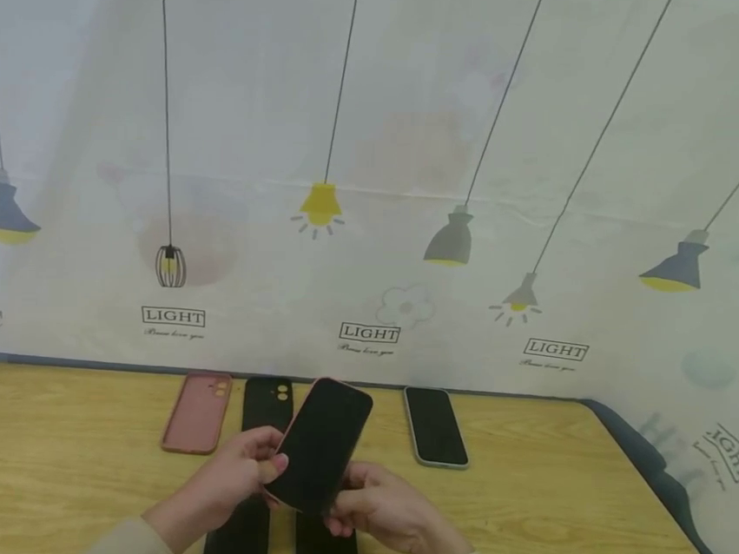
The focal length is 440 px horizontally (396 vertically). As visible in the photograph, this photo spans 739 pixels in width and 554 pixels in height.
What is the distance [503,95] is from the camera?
1.736 ft

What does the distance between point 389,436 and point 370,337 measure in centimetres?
16.1

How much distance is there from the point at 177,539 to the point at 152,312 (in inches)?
13.58

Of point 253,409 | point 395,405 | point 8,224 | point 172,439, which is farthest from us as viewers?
point 395,405

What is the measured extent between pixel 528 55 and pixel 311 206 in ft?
0.970

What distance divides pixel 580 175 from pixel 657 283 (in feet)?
0.689

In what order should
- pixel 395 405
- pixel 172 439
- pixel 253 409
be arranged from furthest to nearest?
pixel 395 405 → pixel 253 409 → pixel 172 439

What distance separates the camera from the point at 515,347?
2.375ft

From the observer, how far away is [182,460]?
52.7 cm

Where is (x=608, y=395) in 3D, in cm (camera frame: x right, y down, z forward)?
(37.6, 21.2, 76.3)

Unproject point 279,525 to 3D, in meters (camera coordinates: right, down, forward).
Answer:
(-0.100, 0.310, 0.473)

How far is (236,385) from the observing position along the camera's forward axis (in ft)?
2.136

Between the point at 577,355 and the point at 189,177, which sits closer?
the point at 189,177

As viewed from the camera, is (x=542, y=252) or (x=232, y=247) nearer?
(x=232, y=247)

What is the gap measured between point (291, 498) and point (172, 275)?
0.451 m

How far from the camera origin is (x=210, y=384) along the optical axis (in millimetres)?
643

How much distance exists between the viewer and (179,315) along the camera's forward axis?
602mm

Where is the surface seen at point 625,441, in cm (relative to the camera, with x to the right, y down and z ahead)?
(38.2, 27.8, 72.6)

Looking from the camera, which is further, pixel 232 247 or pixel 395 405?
pixel 395 405

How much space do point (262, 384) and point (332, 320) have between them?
163 mm

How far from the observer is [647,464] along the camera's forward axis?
0.694 meters

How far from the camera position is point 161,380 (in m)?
0.630

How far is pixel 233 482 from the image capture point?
38.5 cm
